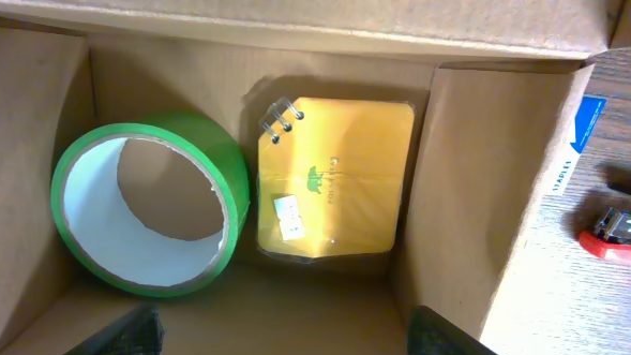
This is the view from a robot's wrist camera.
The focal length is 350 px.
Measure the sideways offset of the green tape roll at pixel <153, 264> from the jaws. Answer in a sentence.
For the fingers to line up with the green tape roll at pixel <153, 264>, the hand should shift 74 millimeters to the left.
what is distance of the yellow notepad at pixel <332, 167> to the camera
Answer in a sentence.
Looking through the camera, the yellow notepad at pixel <332, 167> is about 178 millimeters away.
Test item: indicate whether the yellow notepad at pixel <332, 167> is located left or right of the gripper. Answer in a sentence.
With respect to the fingers, the yellow notepad at pixel <332, 167> is located on the right.
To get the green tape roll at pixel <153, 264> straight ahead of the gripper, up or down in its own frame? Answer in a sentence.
To aim directly at the green tape roll at pixel <153, 264>, the end effector must shift, in its own frame, down.
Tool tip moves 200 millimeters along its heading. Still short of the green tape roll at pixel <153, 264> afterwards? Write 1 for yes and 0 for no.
0
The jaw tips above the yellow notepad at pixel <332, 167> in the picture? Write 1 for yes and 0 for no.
0.
